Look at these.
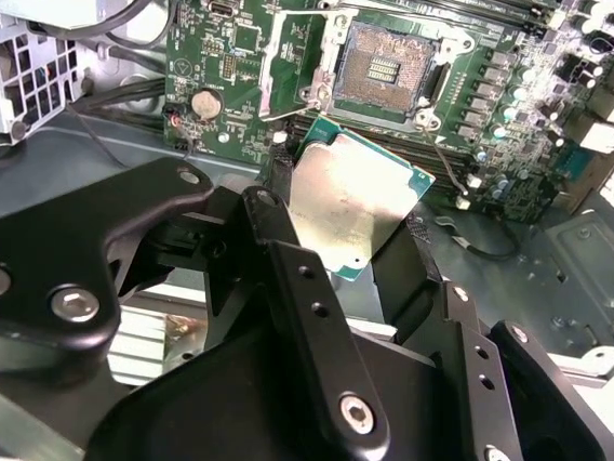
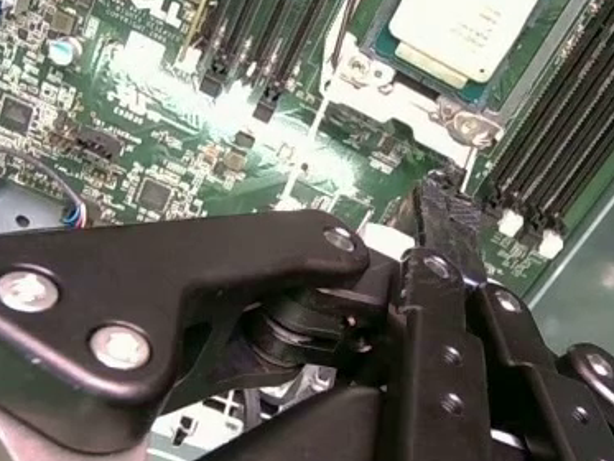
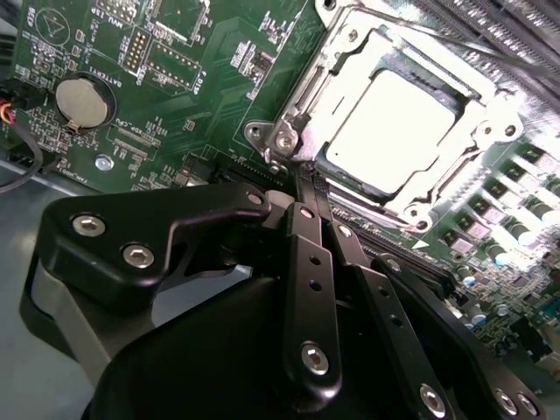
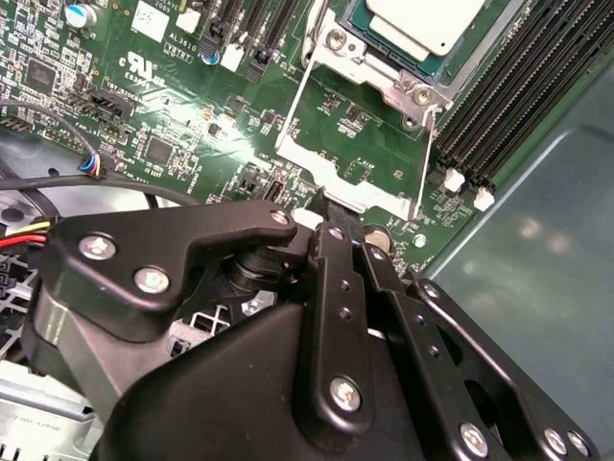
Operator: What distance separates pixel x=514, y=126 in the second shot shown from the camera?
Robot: Roughly 9.8 inches.
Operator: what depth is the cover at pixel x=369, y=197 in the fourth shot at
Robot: Estimated at 8.0 inches.
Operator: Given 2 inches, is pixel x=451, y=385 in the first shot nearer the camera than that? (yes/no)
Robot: No.
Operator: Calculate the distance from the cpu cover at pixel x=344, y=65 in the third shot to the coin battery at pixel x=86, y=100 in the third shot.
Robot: Somewhere around 4.0 inches.
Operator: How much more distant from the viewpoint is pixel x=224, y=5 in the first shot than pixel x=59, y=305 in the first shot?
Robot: 7.6 inches farther.
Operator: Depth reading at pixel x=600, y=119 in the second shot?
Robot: Its depth is about 9.5 inches.
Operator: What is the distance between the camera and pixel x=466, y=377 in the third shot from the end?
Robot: Maybe 3.6 inches.
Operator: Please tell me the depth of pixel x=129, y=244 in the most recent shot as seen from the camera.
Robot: That's 3.0 inches.
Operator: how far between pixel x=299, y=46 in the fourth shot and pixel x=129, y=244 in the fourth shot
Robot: roughly 4.9 inches
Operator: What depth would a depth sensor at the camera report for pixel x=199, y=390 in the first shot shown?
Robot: It's about 2.5 inches away.
